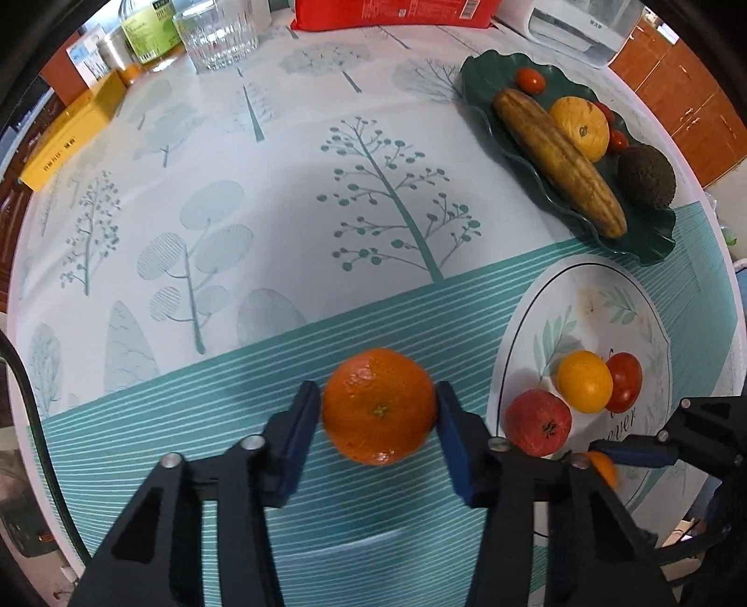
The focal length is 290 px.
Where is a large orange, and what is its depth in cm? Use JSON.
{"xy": [379, 397], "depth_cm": 9.6}
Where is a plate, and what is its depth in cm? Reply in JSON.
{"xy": [584, 302], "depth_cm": 14.5}
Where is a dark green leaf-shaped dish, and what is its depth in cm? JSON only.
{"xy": [478, 83], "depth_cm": 15.6}
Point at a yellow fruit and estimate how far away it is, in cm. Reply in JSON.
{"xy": [584, 378], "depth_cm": 11.1}
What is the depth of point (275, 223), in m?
0.144
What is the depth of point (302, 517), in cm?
11.4
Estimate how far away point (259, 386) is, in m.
0.127
